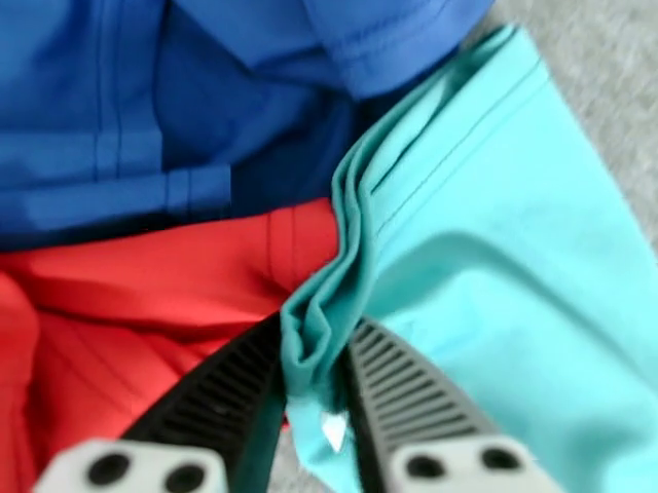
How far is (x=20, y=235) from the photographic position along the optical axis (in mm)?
116

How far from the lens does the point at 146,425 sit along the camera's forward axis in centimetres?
8.3

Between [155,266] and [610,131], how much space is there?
0.534 ft

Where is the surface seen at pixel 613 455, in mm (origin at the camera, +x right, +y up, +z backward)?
(97, -71, -158)

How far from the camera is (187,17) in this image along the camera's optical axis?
5.73 inches

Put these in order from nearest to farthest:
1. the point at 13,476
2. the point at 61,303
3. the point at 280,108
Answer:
the point at 13,476
the point at 61,303
the point at 280,108

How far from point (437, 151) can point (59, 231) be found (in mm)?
109

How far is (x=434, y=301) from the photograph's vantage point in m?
0.149

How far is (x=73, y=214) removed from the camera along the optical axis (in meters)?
0.116

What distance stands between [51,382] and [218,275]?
49 millimetres

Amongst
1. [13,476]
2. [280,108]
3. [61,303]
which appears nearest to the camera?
[13,476]

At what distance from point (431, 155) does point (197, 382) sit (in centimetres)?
9.5

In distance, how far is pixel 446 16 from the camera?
5.12 inches

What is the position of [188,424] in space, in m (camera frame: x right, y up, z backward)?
(-0.025, -0.032, -0.084)

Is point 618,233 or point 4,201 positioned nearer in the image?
point 4,201

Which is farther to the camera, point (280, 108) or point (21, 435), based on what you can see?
point (280, 108)

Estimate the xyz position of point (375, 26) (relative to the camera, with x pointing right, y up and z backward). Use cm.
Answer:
(1.3, 6.1, -13.0)

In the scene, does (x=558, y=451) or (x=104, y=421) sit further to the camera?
(x=558, y=451)

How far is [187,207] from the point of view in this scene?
0.414 feet

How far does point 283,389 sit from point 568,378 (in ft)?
0.346

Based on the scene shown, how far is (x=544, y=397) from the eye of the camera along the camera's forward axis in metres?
0.160

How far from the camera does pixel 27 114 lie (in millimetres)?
123

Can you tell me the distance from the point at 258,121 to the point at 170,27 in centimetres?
4.1
